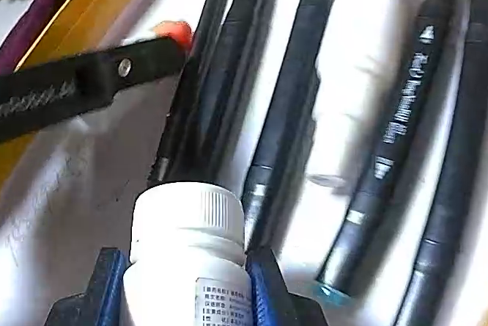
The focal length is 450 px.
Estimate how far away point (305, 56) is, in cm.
16.6
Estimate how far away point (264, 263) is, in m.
0.112
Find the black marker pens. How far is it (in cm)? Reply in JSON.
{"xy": [294, 85], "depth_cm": 16.4}
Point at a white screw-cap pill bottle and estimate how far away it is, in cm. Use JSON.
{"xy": [188, 313], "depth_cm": 9.7}
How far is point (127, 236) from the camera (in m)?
0.187
